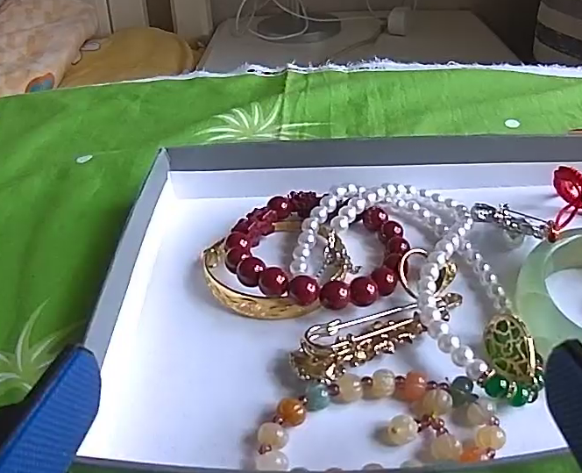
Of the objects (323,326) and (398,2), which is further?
(398,2)

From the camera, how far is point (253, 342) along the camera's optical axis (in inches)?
8.07

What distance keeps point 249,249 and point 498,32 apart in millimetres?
1001

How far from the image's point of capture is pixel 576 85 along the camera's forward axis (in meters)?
0.376

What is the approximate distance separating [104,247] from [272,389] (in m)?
0.120

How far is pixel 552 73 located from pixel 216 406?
1.223 feet

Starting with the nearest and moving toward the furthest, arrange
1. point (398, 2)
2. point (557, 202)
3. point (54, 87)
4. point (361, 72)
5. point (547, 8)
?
1. point (557, 202)
2. point (361, 72)
3. point (547, 8)
4. point (54, 87)
5. point (398, 2)

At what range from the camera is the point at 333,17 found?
959 mm

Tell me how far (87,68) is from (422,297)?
82.1cm

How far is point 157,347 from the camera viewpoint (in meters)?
0.204

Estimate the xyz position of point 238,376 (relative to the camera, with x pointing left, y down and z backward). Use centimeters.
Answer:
(1.9, 5.2, -19.4)

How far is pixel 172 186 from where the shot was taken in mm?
274

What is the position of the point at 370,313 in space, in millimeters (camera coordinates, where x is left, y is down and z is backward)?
(-31, 31, -211)

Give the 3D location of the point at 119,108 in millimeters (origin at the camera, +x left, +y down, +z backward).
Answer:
(129, -94, -382)

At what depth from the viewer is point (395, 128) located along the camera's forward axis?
337 millimetres

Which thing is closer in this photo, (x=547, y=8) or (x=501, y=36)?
(x=547, y=8)

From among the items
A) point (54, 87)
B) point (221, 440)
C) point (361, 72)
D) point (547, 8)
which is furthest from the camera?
point (54, 87)

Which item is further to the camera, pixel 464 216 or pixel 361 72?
pixel 361 72

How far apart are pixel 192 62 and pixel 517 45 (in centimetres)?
65.1

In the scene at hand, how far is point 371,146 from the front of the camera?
274mm

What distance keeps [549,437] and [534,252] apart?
0.265ft

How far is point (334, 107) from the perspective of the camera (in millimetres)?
358

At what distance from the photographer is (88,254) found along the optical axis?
0.255 m
